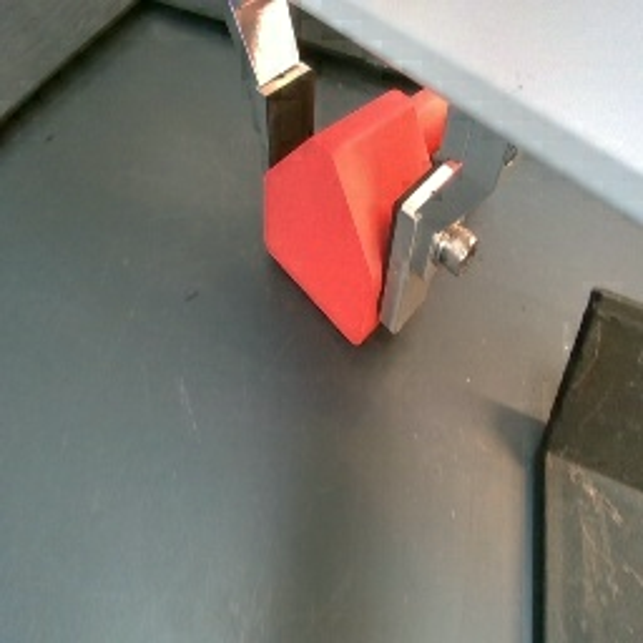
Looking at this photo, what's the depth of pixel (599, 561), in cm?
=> 10.9 cm, roughly.
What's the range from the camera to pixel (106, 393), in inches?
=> 5.2 in.
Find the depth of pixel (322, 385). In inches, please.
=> 5.4 in or so.
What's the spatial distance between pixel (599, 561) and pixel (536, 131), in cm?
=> That's roughly 9.8 cm.
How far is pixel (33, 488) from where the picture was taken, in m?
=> The depth is 0.116 m.
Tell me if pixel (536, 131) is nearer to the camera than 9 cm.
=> yes
